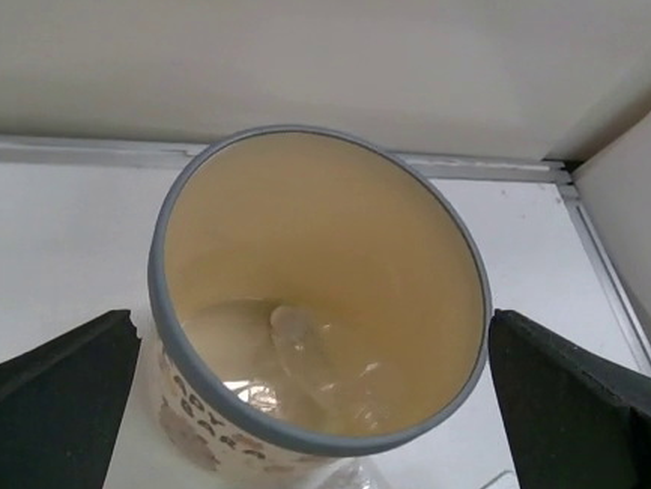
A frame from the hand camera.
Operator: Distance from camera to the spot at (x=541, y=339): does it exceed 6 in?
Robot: No
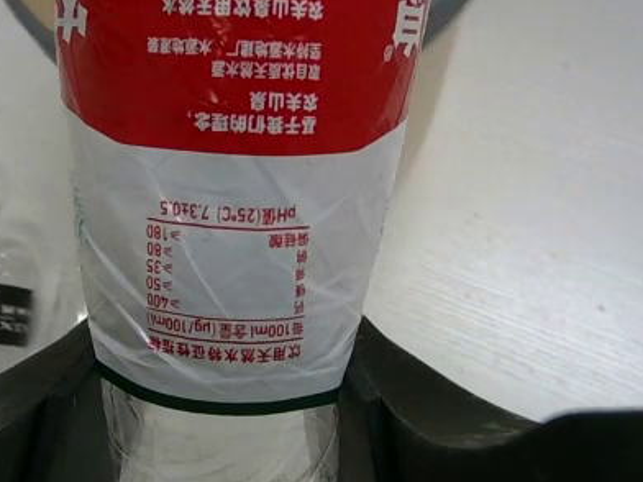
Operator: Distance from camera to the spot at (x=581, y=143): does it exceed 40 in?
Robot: No
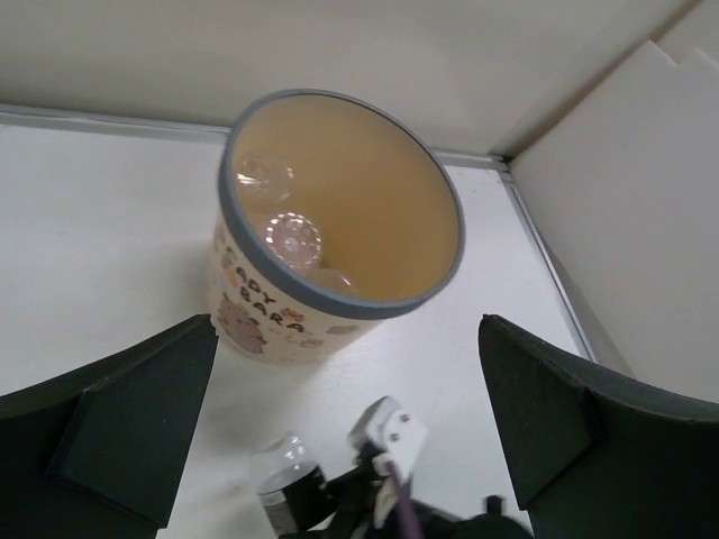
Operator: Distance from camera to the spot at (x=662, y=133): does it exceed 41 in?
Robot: No
